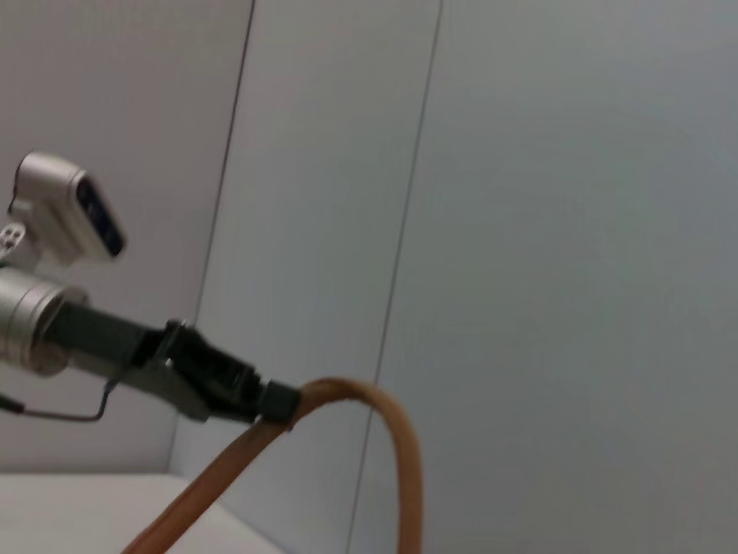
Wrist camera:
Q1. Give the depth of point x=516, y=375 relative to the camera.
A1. 0.550 metres

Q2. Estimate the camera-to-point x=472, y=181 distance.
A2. 0.614 metres

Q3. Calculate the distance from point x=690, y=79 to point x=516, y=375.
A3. 0.247 metres

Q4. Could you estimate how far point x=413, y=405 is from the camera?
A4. 0.627 metres

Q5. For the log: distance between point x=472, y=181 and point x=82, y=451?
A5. 0.606 metres

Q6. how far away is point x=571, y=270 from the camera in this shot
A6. 0.528 metres

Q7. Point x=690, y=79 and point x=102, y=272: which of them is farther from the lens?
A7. Point x=102, y=272

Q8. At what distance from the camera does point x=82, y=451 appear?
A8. 0.882 metres

